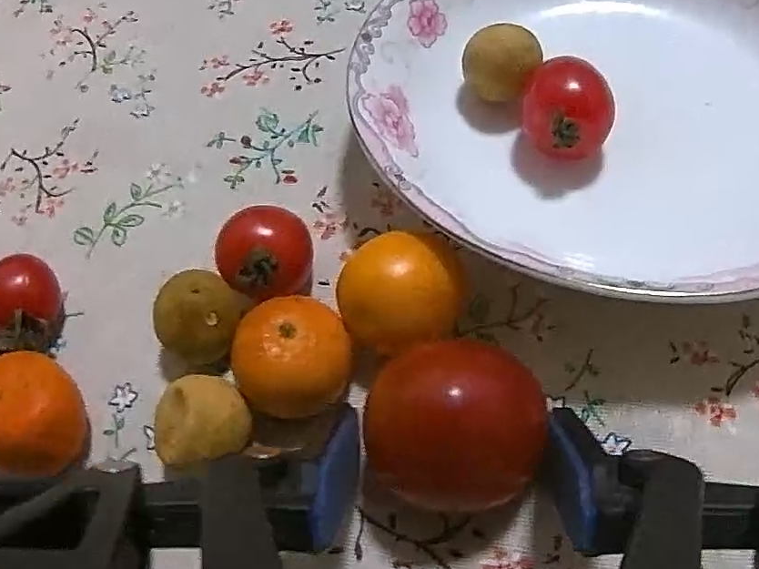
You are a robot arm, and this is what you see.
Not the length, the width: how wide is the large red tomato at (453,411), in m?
0.038m
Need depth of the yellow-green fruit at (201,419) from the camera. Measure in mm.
154mm
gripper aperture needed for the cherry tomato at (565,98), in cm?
2.8cm
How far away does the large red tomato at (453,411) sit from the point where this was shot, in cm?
13.3cm
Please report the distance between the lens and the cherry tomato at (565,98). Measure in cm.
19.3cm
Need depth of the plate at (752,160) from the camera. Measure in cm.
20.7cm
